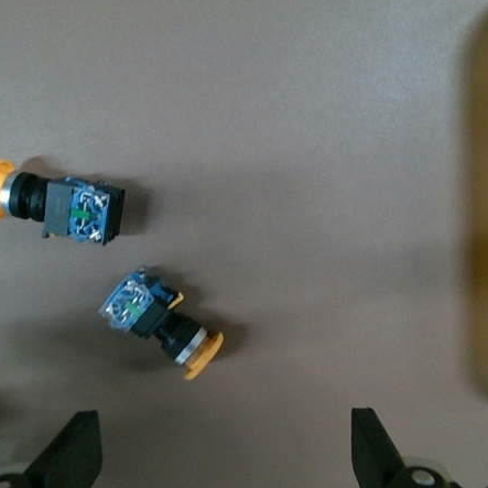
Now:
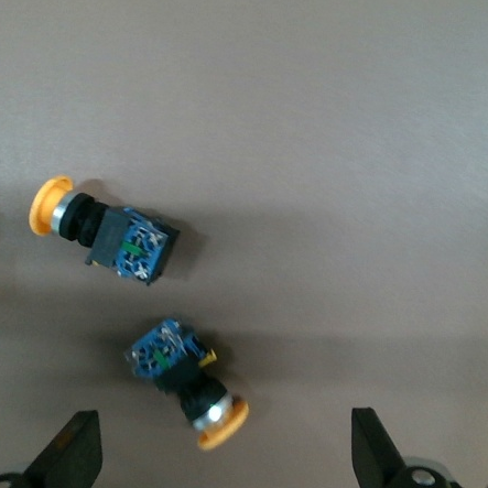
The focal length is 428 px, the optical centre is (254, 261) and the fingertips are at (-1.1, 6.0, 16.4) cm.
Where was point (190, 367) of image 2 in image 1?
[160, 311]
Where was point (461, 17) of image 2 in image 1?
out of view
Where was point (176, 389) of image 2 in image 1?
[153, 332]
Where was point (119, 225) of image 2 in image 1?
[64, 194]
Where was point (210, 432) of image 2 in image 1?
[191, 364]
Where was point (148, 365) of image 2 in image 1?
[122, 316]
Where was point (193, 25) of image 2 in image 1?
out of view
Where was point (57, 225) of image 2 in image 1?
[7, 206]
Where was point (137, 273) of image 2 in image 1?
[91, 236]
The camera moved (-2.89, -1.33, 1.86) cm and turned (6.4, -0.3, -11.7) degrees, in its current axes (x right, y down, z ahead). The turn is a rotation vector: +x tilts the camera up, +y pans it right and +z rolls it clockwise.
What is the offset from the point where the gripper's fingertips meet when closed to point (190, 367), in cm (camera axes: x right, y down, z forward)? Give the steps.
Same point in image 1: (160, 311)
Lens distortion: small
With the camera's turn undone = (160, 311) rotated by (-6.4, 0.3, 11.7) degrees = (148, 339)
Disparity in x = 148 - 190 = -42 px
Pixels from centre = 148 - 254 = -106 px
Depth = (focal length × move right - pixels from centre × move ahead) / disparity = (428 × (-2.89) - (-106) × 1.86) / (-42) = (-1236.92 - (-197.16)) / (-42) = -1039.76 / (-42) = 24.8 cm
Right of the camera = (x - centre x) × depth / focal length = (190 - 254) × 24.8 / 428 = -3.7 cm
Down from the camera = (y - centre y) × depth / focal length = (367 - 261) × 24.8 / 428 = 6.1 cm
From the fingertips = (right, down, depth) - fingertips = (-3.7, 6.1, 24.8) - (-1.1, 6.0, 16.4) = (-2.6, 0.1, 8.4) cm
Between the fingers? no
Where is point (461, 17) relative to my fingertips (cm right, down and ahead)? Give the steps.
Same point in image 1: out of view, so can't triangulate
Depth ≈ 23.1 cm
Right of the camera ≈ 11.3 cm
Down from the camera ≈ -13.4 cm
From the fingertips = (right, down, depth) - fingertips = (11.3, -13.4, 23.1) - (-1.1, 6.0, 16.4) = (12.4, -19.4, 6.7) cm
Between the fingers? no
